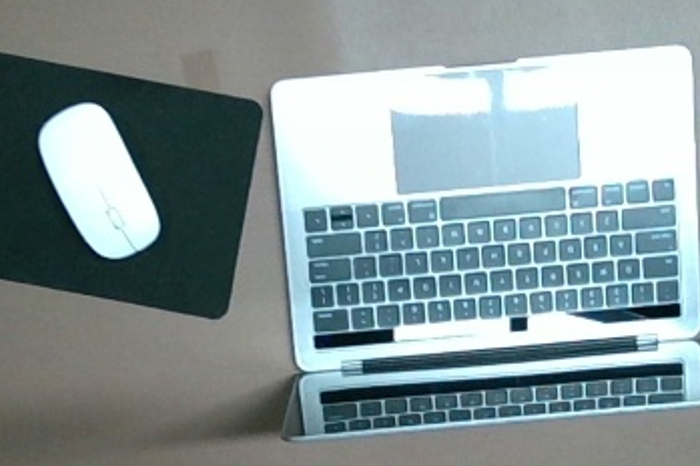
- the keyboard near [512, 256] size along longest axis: 10.7 inches.
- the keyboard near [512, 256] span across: 3.6 inches.
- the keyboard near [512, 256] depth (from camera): 22.4 inches.
